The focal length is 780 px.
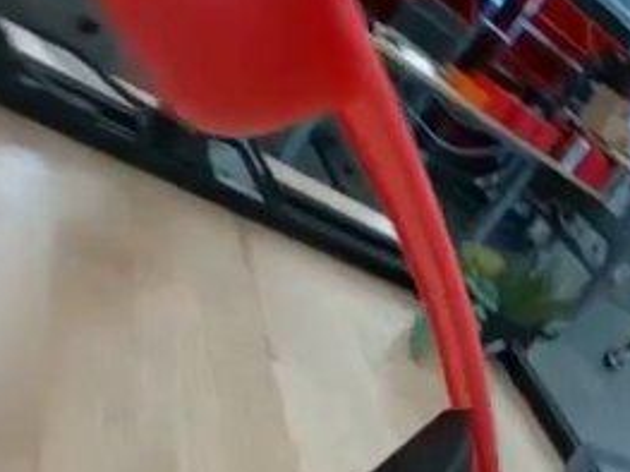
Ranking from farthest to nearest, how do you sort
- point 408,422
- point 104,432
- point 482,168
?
point 482,168
point 408,422
point 104,432

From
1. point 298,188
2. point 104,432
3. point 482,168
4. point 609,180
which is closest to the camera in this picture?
point 104,432

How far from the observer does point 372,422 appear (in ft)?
1.75

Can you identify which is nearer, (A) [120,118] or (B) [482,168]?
(A) [120,118]

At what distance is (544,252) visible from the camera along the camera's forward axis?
436.2 centimetres

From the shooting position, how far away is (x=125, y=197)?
61.7 centimetres

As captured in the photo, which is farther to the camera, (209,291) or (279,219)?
(279,219)

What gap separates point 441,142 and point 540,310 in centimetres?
322.3

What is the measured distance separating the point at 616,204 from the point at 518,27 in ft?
4.38

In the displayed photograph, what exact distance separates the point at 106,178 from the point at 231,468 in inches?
11.20

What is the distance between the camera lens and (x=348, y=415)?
52.6 centimetres

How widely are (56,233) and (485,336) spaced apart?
38.4 cm

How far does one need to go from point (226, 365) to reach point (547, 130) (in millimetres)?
3306

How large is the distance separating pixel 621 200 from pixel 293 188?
10.787 ft

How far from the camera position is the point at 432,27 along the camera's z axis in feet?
13.25

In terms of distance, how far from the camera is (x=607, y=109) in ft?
12.37

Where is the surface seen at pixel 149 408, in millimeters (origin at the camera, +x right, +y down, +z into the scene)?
(-84, 91, 428)

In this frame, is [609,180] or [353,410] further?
[609,180]

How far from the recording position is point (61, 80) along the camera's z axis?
26.73 inches

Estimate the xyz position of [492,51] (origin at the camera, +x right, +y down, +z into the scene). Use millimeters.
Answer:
(1022, -1063, 4456)

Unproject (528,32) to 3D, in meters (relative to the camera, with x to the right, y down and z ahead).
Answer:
(1.246, -1.197, 4.499)

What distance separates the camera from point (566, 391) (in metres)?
3.19

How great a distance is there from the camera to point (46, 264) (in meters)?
0.49
